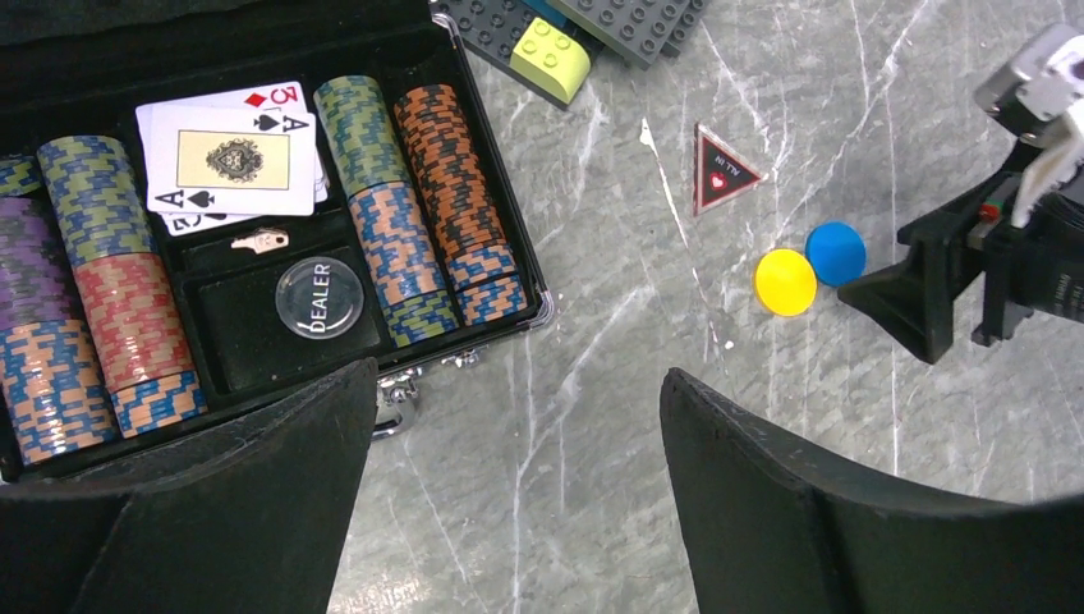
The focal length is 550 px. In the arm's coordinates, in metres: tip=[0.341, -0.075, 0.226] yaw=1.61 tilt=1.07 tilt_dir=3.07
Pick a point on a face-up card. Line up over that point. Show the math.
Face-up card: pixel (232, 160)
Where the gripper would land: (466, 393)
Offset right in the picture: about -0.142 m
Offset up in the picture: about 0.130 m
Picture right, in the arm's axes = (cos(yaw), sin(yaw)) = (cos(1.61), sin(1.61)) = (-0.039, 0.999)
Picture up, in the arm's axes = (-sin(yaw), cos(yaw)) = (-0.999, -0.039)
Move = offset right * picture right + offset up * picture up = -0.142 * (-0.039, 0.999) + 0.130 * (-0.999, -0.039) = (-0.124, -0.147) m
Goal = tip + move = (0.341, -0.075) + (-0.124, -0.147) = (0.217, -0.222) m
Length of the move = sqrt((-0.124)^2 + (-0.147)^2) = 0.192 m
Lined up before the move (within 0.02 m)? 0.192 >= 0.02, so no
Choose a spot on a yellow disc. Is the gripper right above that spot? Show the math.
Yellow disc: pixel (784, 278)
Where the gripper would land: (466, 393)
Offset right in the picture: about 0.229 m
Offset up in the picture: about 0.088 m
Picture right, in the arm's axes = (cos(yaw), sin(yaw)) = (cos(1.61), sin(1.61)) = (-0.039, 0.999)
Picture up, in the arm's axes = (-sin(yaw), cos(yaw)) = (-0.999, -0.039)
Move = offset right * picture right + offset up * picture up = 0.229 * (-0.039, 0.999) + 0.088 * (-0.999, -0.039) = (-0.097, 0.225) m
Goal = tip + move = (0.341, -0.075) + (-0.097, 0.225) = (0.244, 0.150) m
Length of the move = sqrt((-0.097)^2 + 0.225^2) = 0.245 m
Lined up (within 0.02 m)? 0.245 >= 0.02, so no
